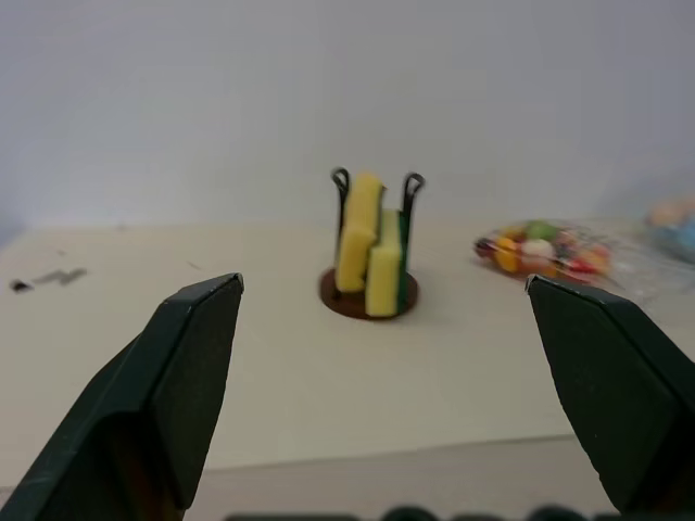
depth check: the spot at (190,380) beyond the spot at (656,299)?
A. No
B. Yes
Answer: A
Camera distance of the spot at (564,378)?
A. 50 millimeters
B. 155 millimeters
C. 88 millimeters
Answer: C
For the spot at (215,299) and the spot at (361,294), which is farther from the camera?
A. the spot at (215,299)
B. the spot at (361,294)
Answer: B
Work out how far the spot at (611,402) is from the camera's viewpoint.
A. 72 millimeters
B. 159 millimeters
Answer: A
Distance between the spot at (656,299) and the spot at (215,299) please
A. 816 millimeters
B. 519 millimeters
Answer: B
